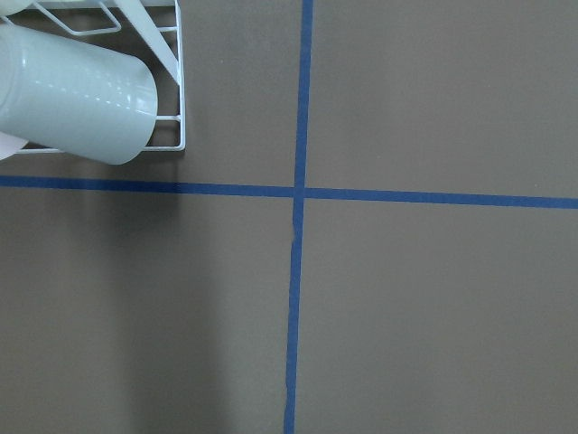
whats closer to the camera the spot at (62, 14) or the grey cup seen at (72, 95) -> The grey cup seen at (72, 95)
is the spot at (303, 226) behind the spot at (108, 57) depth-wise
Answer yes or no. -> Yes
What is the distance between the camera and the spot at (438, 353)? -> 39.6 cm
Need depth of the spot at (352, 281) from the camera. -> 39.0 cm
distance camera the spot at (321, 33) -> 38.1 cm
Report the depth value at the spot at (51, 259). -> 37.6 cm
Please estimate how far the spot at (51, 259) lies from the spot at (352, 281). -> 27.5 cm
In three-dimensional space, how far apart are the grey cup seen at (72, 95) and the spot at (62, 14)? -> 18.3 cm
